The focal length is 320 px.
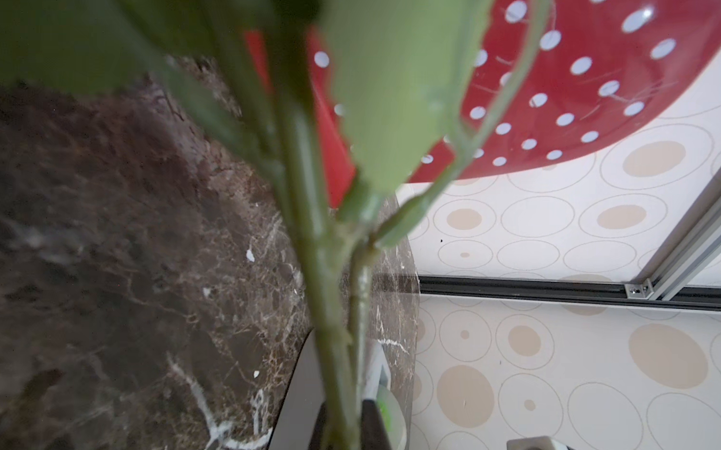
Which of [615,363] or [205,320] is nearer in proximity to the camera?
[205,320]

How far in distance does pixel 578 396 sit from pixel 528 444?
19.64 inches

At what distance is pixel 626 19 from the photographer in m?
0.111

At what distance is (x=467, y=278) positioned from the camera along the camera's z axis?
2.391 feet

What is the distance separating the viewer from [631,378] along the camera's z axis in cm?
58.2

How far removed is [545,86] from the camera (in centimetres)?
13.2

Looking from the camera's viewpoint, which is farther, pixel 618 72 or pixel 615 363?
pixel 615 363

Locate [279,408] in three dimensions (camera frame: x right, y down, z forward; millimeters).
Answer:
(-47, 100, 181)

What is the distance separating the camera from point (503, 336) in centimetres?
67.1

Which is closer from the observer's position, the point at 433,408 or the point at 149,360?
the point at 149,360

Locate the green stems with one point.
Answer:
[318, 247]

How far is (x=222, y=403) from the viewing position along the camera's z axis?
13.8 centimetres

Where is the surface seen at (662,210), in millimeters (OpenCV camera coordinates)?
(432, -19, 485)

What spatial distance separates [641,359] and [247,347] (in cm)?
72.9

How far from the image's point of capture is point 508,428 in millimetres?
584

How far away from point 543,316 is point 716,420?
0.265 m

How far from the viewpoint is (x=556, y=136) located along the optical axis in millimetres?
151

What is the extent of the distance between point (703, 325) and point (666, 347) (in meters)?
0.077
